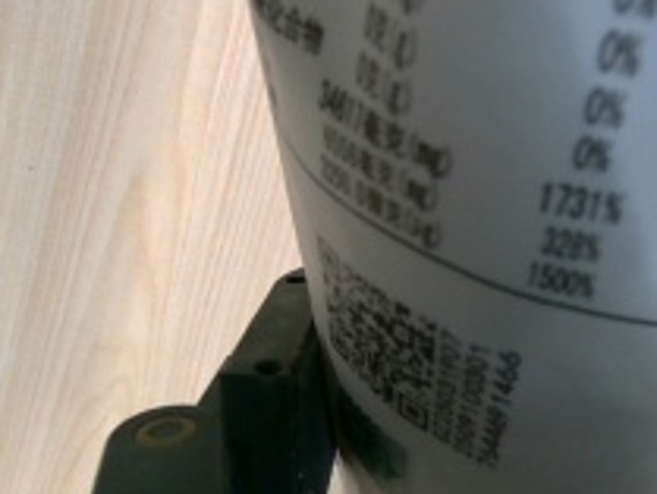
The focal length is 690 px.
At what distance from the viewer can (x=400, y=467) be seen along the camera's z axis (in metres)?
0.075

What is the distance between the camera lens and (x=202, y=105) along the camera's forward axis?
24.3cm

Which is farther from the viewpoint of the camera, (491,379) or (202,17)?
(202,17)

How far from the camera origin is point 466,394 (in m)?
0.063

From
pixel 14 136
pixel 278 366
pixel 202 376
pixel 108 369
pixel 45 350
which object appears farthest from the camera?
pixel 202 376

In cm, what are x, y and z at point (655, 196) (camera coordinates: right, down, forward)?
(2.3, -0.4, 4.5)

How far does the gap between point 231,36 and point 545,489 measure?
0.210m

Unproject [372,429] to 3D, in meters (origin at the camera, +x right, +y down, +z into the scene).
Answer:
(0.005, 0.020, 0.076)

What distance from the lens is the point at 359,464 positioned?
0.082 meters

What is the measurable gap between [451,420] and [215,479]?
0.074 ft

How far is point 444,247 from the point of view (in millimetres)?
55

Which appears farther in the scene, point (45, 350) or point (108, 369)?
point (108, 369)

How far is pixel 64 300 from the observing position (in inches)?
8.55

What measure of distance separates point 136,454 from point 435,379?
2.9 centimetres

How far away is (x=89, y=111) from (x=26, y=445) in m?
0.104

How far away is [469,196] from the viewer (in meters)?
0.051

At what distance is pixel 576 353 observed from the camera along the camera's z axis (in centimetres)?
5.4

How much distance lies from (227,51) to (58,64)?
71mm

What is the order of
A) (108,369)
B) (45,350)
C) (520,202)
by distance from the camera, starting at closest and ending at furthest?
1. (520,202)
2. (45,350)
3. (108,369)

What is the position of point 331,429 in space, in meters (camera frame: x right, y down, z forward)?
(0.001, 0.023, 0.085)

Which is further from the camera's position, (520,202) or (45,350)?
(45,350)

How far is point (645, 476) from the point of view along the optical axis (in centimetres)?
6.1
